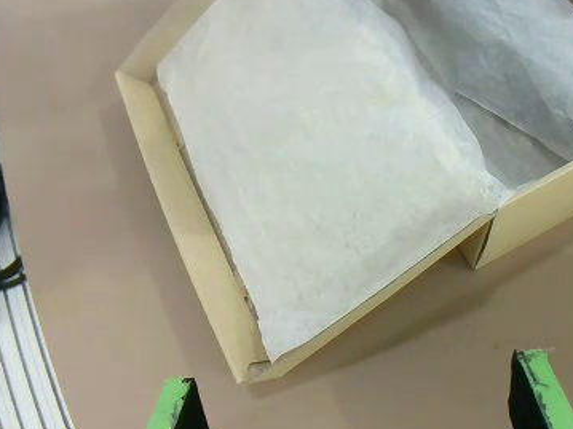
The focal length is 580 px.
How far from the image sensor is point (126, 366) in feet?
1.52

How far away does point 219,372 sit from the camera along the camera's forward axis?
0.45m

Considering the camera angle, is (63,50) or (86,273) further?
(63,50)

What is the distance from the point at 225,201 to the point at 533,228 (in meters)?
0.26

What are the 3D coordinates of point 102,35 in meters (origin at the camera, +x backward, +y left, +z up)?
(-0.637, 0.220, 0.208)

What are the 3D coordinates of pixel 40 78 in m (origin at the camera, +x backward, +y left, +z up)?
(-0.628, 0.293, 0.157)

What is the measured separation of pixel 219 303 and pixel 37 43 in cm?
43.8

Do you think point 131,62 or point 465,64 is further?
point 131,62

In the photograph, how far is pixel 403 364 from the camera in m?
0.42

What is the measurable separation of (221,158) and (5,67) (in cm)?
35.8

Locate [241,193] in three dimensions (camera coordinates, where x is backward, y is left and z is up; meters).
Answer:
(-0.482, 0.038, 0.017)

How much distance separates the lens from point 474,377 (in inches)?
16.04

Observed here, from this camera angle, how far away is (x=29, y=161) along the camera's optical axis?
0.58 m

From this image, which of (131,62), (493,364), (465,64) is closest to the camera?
(493,364)

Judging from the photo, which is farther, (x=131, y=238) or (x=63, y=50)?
(x=63, y=50)

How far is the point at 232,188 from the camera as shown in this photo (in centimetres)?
49.1

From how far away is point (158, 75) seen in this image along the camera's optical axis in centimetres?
57.3

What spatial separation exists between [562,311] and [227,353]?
0.26m

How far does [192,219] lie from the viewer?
19.14 inches

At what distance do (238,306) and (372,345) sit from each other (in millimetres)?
112

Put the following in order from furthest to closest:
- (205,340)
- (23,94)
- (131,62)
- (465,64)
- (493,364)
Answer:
(23,94), (131,62), (465,64), (205,340), (493,364)

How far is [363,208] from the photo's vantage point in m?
0.40

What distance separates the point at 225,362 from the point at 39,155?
308 mm
